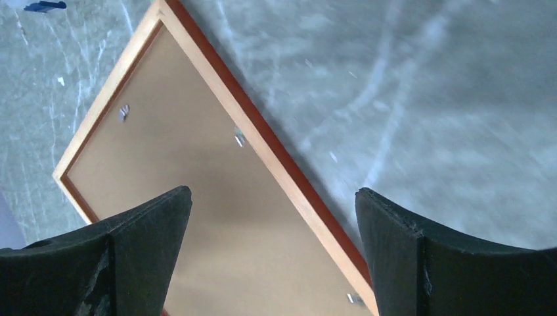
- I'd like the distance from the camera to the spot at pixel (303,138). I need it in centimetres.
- The camera is 23.8 cm from the spot at pixel (303,138).
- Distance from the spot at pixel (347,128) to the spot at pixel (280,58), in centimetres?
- The distance is about 7.5 cm.
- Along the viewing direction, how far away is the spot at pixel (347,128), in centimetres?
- The spot at pixel (347,128) sits about 22.0 cm away.
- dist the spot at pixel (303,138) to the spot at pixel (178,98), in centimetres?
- Straight line: 13.0 cm.
